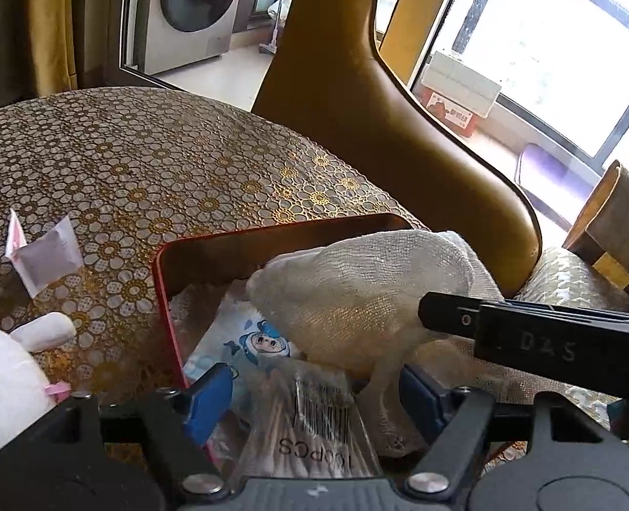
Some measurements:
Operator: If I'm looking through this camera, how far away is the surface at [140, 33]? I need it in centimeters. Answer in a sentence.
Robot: Looking through the camera, the surface at [140, 33] is about 125.3cm away.
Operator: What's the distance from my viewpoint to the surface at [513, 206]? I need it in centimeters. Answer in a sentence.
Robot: The estimated depth of the surface at [513, 206] from the camera is 57.8cm.
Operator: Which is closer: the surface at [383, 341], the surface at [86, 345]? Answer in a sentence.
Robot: Out of the surface at [383, 341] and the surface at [86, 345], closest to the camera is the surface at [383, 341].
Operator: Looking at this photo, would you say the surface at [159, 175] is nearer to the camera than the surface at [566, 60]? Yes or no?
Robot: Yes
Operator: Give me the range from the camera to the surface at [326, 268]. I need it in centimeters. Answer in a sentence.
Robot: The distance between the lens and the surface at [326, 268] is 18.2cm.
